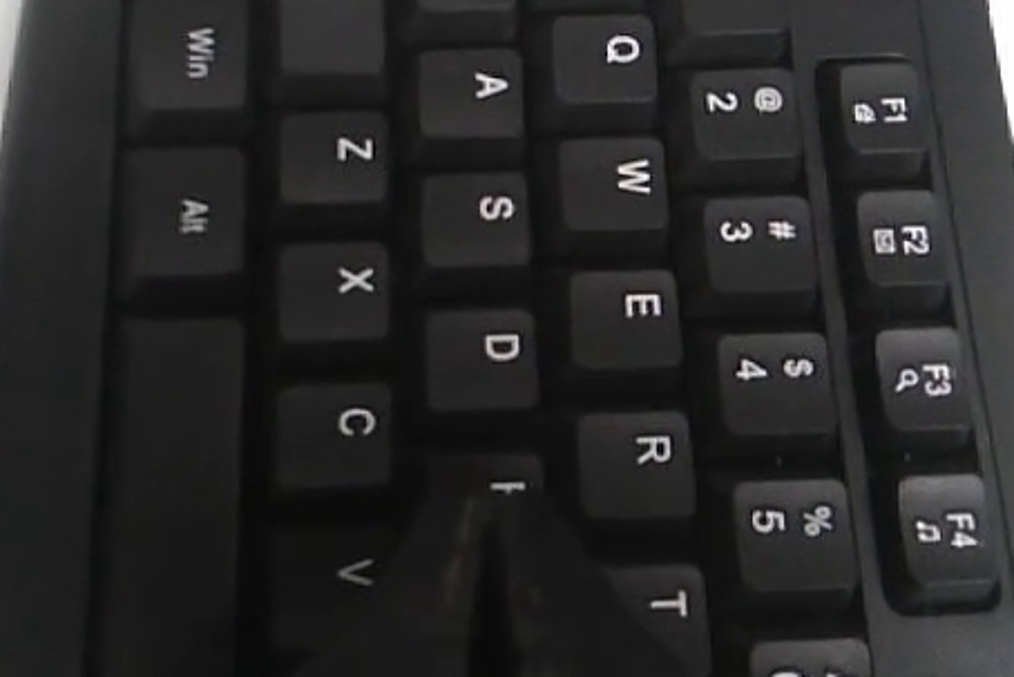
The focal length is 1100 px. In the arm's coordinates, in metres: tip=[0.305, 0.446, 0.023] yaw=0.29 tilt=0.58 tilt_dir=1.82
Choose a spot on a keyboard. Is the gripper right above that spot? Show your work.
Keyboard: pixel (499, 211)
Spot straight below the gripper: (480, 625)
Gap right in the picture: about 0.002 m
Gap up in the picture: about 0.055 m
Picture right, in the arm's axes = (cos(yaw), sin(yaw)) = (cos(0.29), sin(0.29)) = (0.958, 0.286)
Picture up, in the arm's axes = (-sin(yaw), cos(yaw)) = (-0.286, 0.958)
Move = gap right * picture right + gap up * picture up = 0.002 * (0.958, 0.286) + 0.055 * (-0.286, 0.958) = (-0.014, 0.053) m
New position = tip + move = (0.305, 0.446) + (-0.014, 0.053) = (0.291, 0.499) m
Length of the move = sqrt((-0.014)^2 + 0.053^2) = 0.055 m
Lined up (within 0.02 m)? 0.055 >= 0.02, so no
